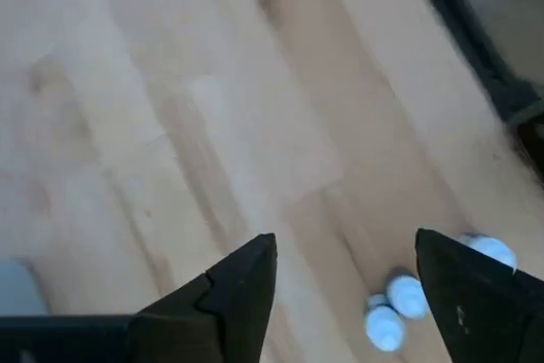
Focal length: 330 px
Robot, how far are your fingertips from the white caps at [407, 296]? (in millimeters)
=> 61 millimeters
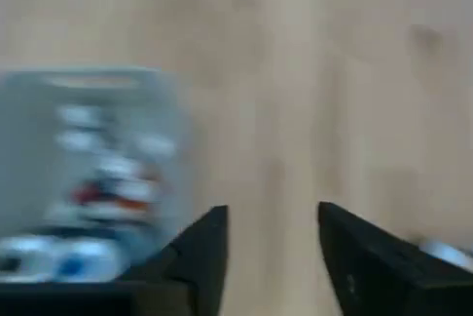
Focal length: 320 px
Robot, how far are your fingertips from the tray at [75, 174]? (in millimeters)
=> 244 millimeters
